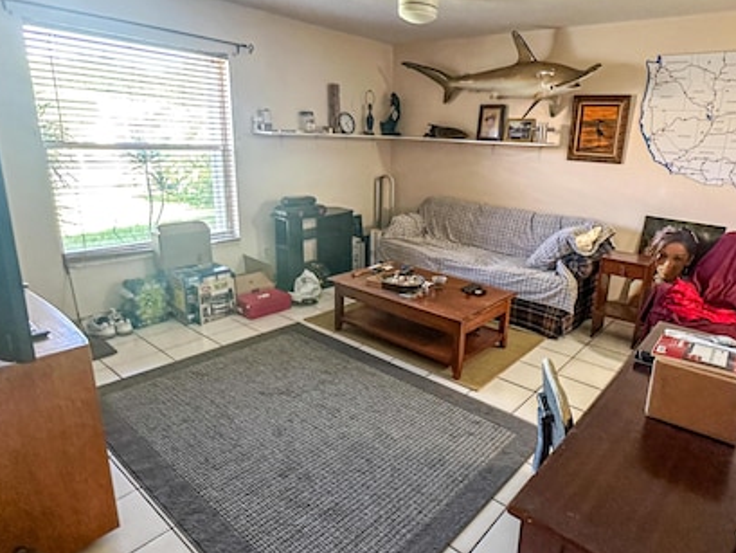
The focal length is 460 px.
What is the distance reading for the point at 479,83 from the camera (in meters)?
4.08

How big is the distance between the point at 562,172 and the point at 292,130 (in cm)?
246

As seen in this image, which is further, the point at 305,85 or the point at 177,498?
the point at 305,85

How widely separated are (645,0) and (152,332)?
13.4ft

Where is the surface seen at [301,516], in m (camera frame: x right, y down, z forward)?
(-0.24, 0.92, 1.85)

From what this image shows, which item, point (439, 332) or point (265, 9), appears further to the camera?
point (265, 9)

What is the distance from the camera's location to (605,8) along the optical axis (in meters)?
2.97

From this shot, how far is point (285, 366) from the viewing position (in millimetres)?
2991

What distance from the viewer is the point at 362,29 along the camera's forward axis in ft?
14.0

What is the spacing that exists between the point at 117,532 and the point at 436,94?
431 cm

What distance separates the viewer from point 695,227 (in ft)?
10.2

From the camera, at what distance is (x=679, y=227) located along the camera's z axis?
3.16 m

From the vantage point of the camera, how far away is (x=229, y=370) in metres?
2.96

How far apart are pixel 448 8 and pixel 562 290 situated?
2254 mm

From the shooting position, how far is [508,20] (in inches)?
139

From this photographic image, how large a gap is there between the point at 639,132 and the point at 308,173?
2.98 meters

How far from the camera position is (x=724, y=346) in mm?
1091

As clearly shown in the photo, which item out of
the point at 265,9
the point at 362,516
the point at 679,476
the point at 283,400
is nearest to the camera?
the point at 679,476

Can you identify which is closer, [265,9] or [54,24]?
[54,24]

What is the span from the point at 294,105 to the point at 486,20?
184 centimetres

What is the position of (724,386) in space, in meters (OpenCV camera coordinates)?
(0.81, 0.25, 0.94)

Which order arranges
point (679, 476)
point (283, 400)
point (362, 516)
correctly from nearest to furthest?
point (679, 476), point (362, 516), point (283, 400)

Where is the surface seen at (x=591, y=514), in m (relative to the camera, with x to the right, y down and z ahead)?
(0.42, 0.44, 0.81)
